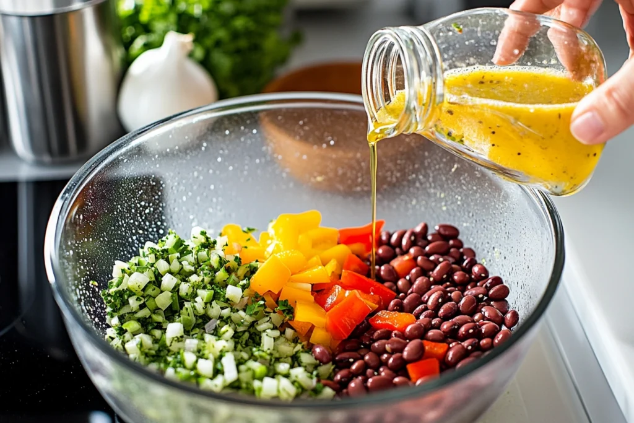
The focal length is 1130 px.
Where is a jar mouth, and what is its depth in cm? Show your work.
Location: (401, 80)
Edges: (392, 135), (408, 28)
Size in the image = √((408 − 392)² + (135 − 28)²) = 108 px
Physical size ≈ 5.2 cm
Depth = focal length × physical size / size in the image = 1130 × 5.2 / 108 = 54.4 cm
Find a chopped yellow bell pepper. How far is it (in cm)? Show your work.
Location: (312, 275)
Edges: (288, 280), (329, 274)
Size in the image = √((329 − 288)² + (280 − 274)²) = 41 px
Physical size ≈ 2.1 cm
Depth = focal length × physical size / size in the image = 1130 × 2.1 / 41 = 57.9 cm
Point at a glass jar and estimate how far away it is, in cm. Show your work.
Location: (488, 91)
Edges: (364, 61), (602, 144)
Size in the image = √((602 − 364)² + (144 − 61)²) = 252 px
Physical size ≈ 12.0 cm
Depth = focal length × physical size / size in the image = 1130 × 12.0 / 252 = 53.8 cm
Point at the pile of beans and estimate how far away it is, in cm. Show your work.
Location: (434, 306)
Edges: (336, 390), (482, 264)
Size in the image = √((482 − 336)² + (390 − 264)²) = 193 px
Physical size ≈ 9.7 cm
Depth = focal length × physical size / size in the image = 1130 × 9.7 / 193 = 56.8 cm
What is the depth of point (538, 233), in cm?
57.2
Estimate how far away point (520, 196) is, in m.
0.591
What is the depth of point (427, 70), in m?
0.523
